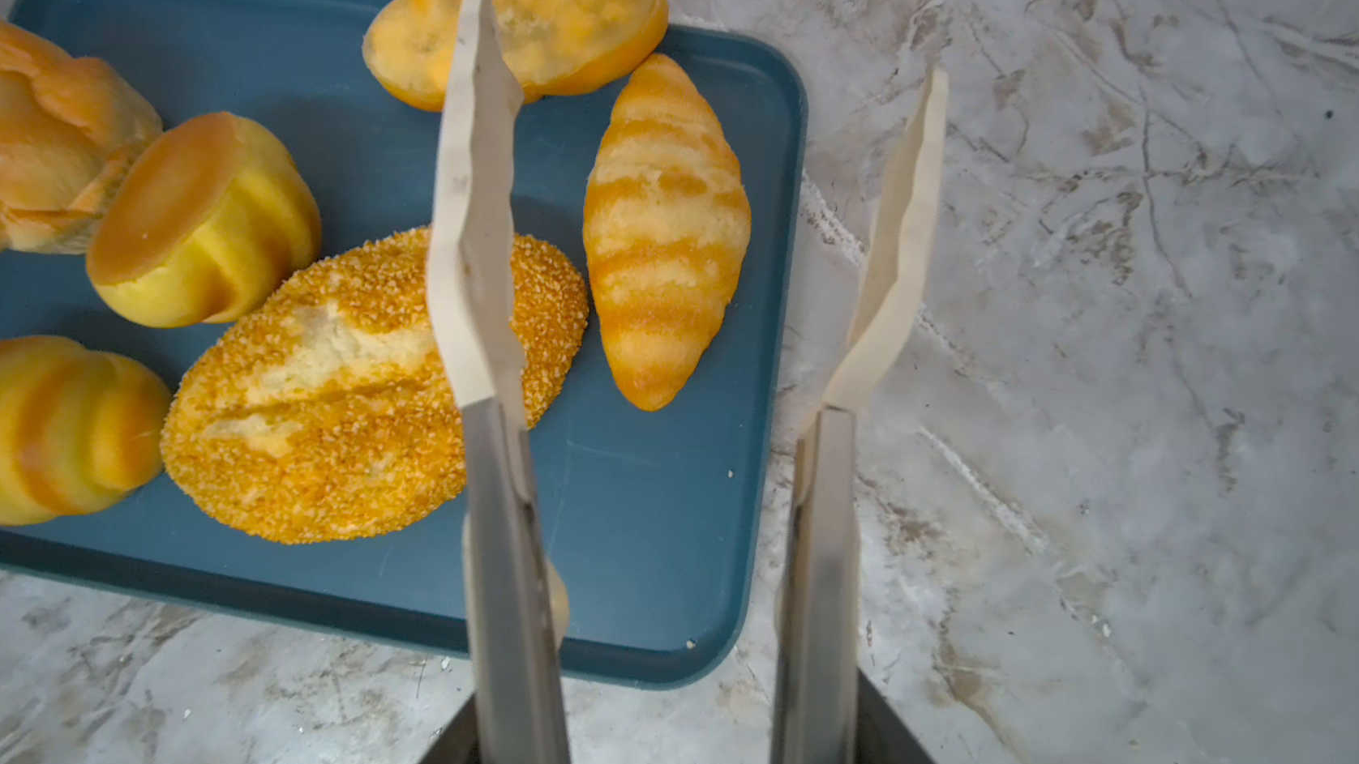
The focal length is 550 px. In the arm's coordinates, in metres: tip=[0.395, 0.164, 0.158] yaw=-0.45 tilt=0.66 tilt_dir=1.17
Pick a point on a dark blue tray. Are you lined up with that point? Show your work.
Dark blue tray: at (225, 34)
Spot straight below the gripper: (681, 577)
Offset right in the picture ≈ -0.222 m
Offset up in the picture ≈ 0.241 m
Picture right, in the arm's axes = (cos(yaw), sin(yaw)) = (cos(-0.45), sin(-0.45)) = (0.900, -0.435)
Picture up, in the arm's axes = (-sin(yaw), cos(yaw)) = (0.435, 0.900)
Move = offset right × picture right + offset up × picture up = -0.222 × (0.900, -0.435) + 0.241 × (0.435, 0.900) = (-0.095, 0.313) m
New position = tip + move = (0.395, 0.164) + (-0.095, 0.313) = (0.300, 0.477) m
Length of the move = √((-0.095)² + 0.313²) = 0.327 m
Lined up (within 0.02 m)? 0.327 ≥ 0.02, so no
